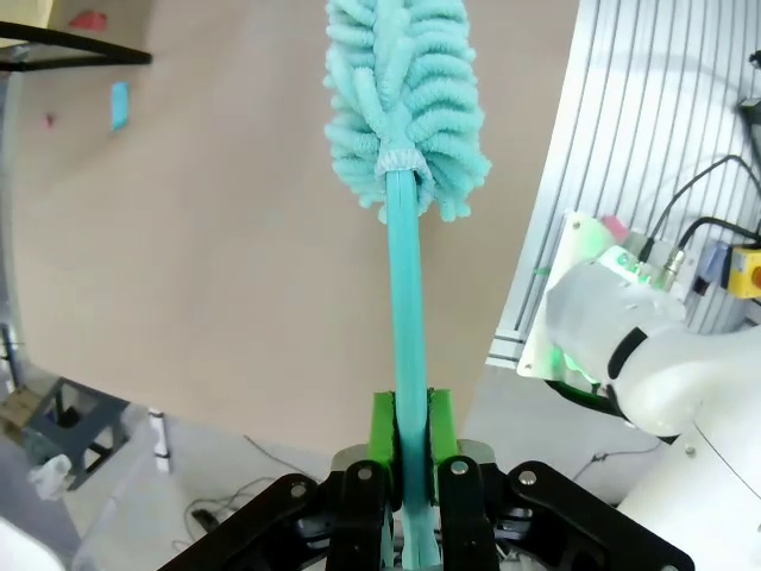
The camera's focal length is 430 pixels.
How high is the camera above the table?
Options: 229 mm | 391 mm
391 mm
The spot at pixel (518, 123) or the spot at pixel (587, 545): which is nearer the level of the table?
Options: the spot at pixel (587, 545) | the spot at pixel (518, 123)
the spot at pixel (518, 123)
